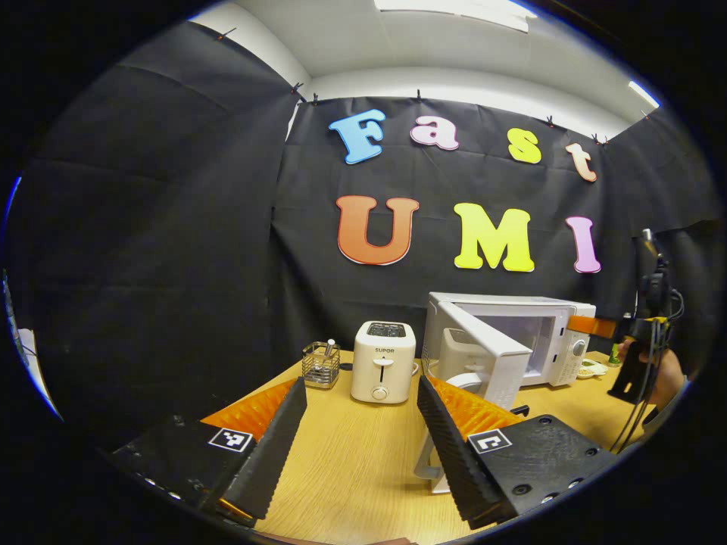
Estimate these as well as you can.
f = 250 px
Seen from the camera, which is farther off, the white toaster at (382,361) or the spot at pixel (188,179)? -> The spot at pixel (188,179).
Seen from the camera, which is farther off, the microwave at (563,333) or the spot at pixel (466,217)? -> The spot at pixel (466,217).
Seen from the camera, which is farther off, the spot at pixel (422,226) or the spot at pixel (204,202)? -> The spot at pixel (422,226).
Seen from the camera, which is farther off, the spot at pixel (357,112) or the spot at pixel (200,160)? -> The spot at pixel (357,112).
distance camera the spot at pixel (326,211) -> 897 mm.
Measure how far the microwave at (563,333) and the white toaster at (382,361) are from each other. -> 425 mm.
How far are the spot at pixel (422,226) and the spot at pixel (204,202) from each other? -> 753 mm.
